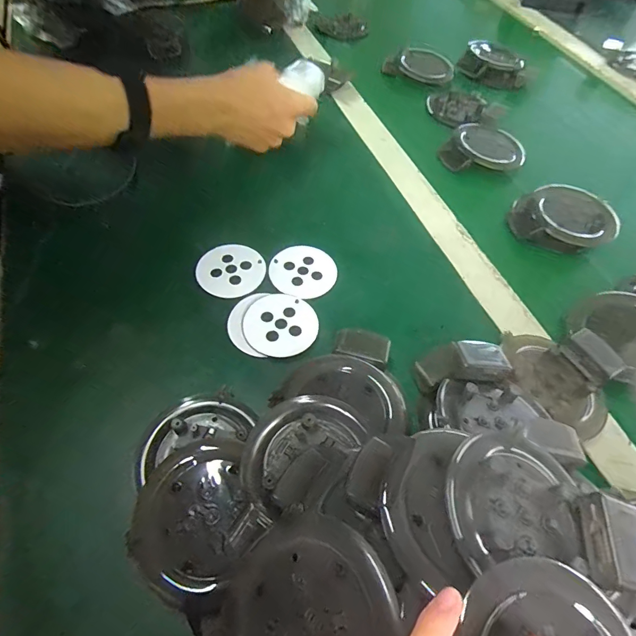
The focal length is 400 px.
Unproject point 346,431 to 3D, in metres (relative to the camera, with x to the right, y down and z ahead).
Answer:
(0.019, 0.076, 0.267)

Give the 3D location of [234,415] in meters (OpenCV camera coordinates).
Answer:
(-0.062, 0.072, 0.296)

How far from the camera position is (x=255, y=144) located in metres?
0.433

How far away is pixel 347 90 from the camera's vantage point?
0.548 m

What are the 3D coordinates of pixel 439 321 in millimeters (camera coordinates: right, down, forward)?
(108, 3, 358)

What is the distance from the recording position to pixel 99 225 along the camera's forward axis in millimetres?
392

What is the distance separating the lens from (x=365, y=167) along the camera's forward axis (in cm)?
46.7

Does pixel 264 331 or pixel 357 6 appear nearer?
pixel 264 331

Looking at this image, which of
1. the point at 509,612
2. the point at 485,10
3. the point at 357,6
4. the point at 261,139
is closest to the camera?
the point at 509,612

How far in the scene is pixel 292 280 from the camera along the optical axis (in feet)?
1.201

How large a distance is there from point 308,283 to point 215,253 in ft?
0.299

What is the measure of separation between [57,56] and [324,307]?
0.591m

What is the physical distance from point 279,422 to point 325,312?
120 millimetres

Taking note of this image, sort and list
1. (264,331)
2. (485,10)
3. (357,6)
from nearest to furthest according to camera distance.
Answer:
(264,331)
(485,10)
(357,6)

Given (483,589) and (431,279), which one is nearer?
(483,589)

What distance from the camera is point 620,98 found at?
0.598m

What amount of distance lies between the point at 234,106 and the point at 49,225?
200 millimetres

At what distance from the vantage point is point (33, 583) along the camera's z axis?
0.227 m

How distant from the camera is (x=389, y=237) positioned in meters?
0.405

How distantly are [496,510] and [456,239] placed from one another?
0.901ft

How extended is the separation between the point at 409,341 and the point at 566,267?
213mm

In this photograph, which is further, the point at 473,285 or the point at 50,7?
the point at 50,7

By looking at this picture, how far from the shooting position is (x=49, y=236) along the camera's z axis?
348 mm
